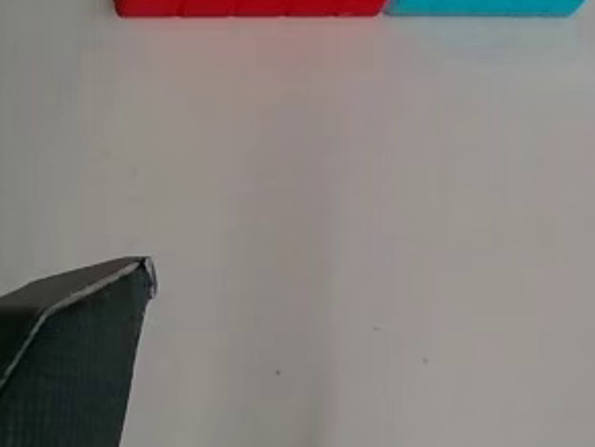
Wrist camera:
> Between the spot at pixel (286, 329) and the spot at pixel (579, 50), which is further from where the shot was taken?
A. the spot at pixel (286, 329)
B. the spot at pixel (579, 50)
B. the spot at pixel (579, 50)
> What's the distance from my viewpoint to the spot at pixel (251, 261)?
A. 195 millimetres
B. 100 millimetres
A. 195 millimetres
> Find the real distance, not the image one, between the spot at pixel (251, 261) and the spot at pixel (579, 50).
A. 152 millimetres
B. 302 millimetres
A. 152 millimetres
